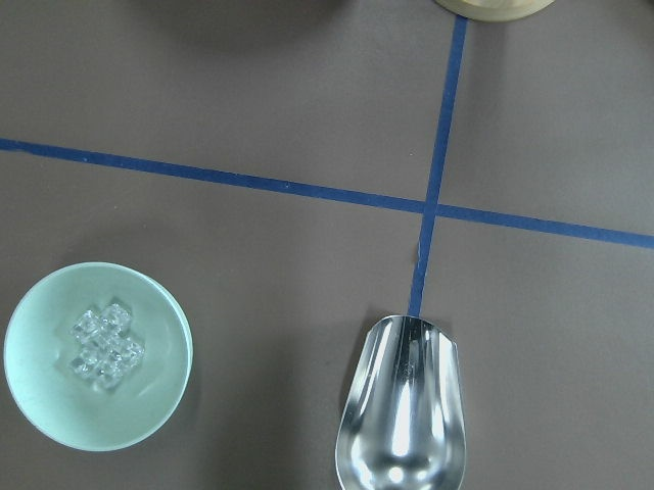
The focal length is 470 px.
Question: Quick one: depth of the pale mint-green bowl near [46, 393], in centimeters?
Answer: About 36.9 cm.

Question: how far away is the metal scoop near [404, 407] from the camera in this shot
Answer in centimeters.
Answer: Depth: 36.0 cm.

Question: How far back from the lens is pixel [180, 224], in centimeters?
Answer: I'd estimate 38.9 cm.

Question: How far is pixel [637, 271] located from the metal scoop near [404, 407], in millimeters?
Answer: I get 218 mm.

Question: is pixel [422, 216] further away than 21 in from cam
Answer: No.

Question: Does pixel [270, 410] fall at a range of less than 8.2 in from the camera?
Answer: No.

